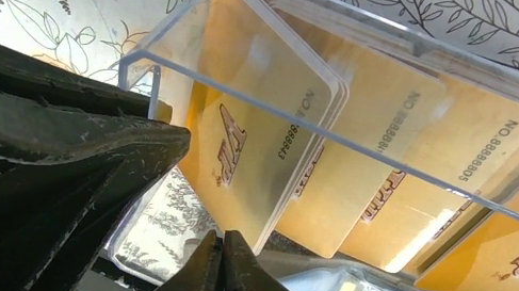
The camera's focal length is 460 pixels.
### From the camera, how far is the card seen at (512, 267)?
approximately 7 in

### Relative to my fingertips, how far to the side is the card seen at (512, 267)?
right 4 in

